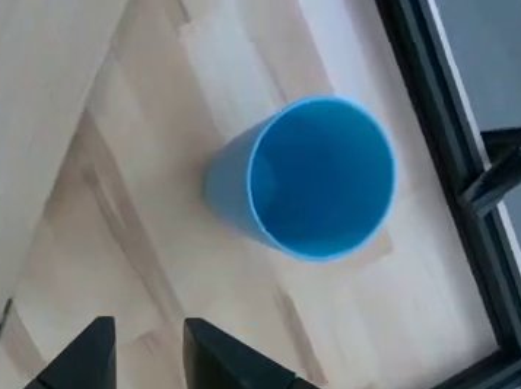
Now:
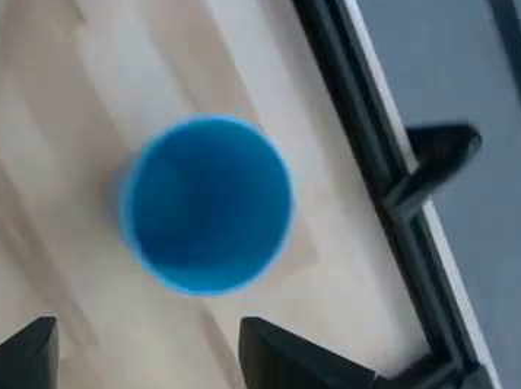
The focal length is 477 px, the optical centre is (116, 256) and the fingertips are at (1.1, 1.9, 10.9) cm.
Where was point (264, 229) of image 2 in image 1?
[366, 203]
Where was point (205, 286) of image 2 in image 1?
[311, 249]
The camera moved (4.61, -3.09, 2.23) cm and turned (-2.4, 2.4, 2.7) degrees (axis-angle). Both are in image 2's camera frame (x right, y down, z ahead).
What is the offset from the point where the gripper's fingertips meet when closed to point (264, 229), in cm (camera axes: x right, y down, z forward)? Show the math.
Match in image 1: (366, 203)
Lens distortion: small
Without the rotation = (366, 203) rotated by (2.4, -2.4, -2.7) degrees = (339, 173)
Parallax in x = 339 - 264 = 75 px
Pixels from centre = 339 - 116 = 223 px
Depth = (focal length * move right - pixels from centre * move ahead) / parallax = (477 * 4.61 - 223 * 2.23) / 75 = (2198.97 - 497.29) / 75 = 1701.68 / 75 = 22.7 cm
Right of the camera = (x - centre x) * depth / focal length = (264 - 116) * 22.7 / 477 = 7.0 cm
Down from the camera = (y - centre y) * depth / focal length = (229 - 256) * 22.7 / 477 = -1.3 cm
From the fingertips = (right, down, depth) - fingertips = (7.0, -1.3, 22.7) - (1.1, 1.9, 10.9) = (5.9, -3.2, 11.8) cm
Between the fingers? no
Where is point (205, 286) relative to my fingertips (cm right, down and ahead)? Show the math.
Match in image 1: (311, 249)
Lens distortion: small
Without the rotation = (311, 249) rotated by (2.4, -2.4, -2.7) degrees = (287, 221)
Parallax in x = 287 - 205 = 82 px
Pixels from centre = 287 - 116 = 171 px
Depth = (focal length * move right - pixels from centre * move ahead) / parallax = (477 * 4.61 - 171 * 2.23) / 82 = (2198.97 - 381.33) / 82 = 1817.64 / 82 = 22.2 cm
Right of the camera = (x - centre x) * depth / focal length = (205 - 116) * 22.2 / 477 = 4.1 cm
Down from the camera = (y - centre y) * depth / focal length = (286 - 256) * 22.2 / 477 = 1.4 cm
From the fingertips = (right, down, depth) - fingertips = (4.1, 1.4, 22.2) - (1.1, 1.9, 10.9) = (3.0, -0.5, 11.3) cm
Between the fingers? no
